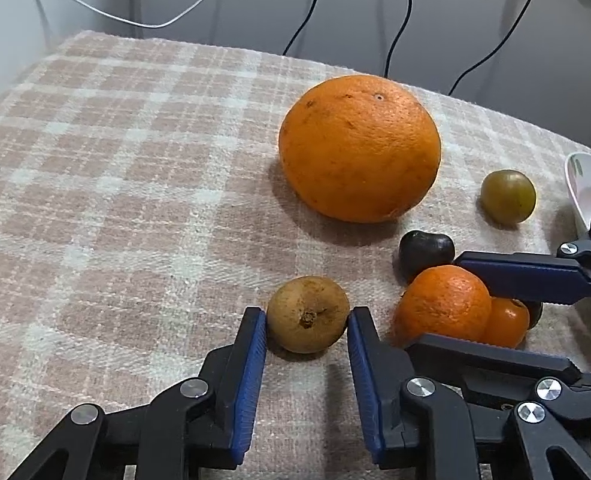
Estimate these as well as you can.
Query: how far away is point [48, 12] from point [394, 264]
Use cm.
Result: 31.4 cm
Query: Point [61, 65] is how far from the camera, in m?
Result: 0.201 m
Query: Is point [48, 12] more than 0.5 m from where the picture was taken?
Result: no
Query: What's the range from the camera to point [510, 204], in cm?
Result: 17.7 cm
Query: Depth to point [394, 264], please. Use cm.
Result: 16.0 cm
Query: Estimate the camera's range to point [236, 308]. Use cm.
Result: 13.2 cm
